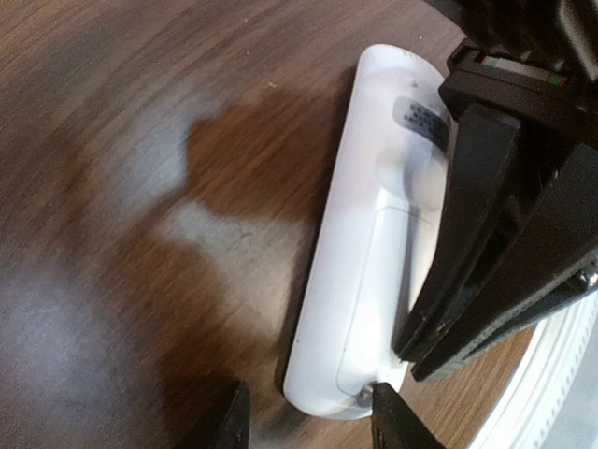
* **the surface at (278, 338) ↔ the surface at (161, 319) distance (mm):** 39
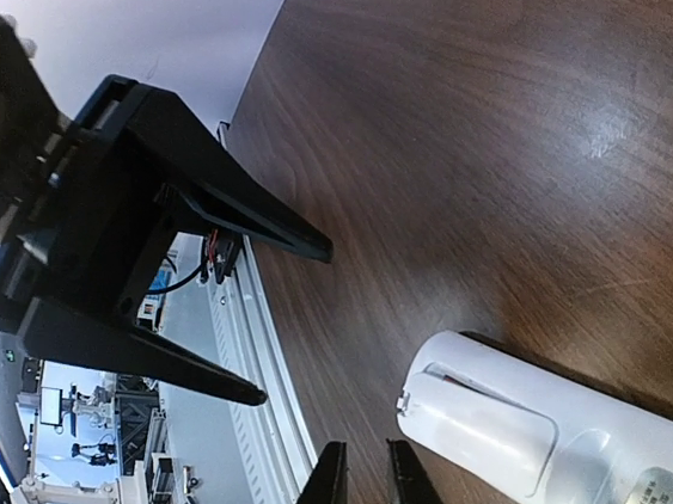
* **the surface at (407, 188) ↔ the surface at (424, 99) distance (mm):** 50
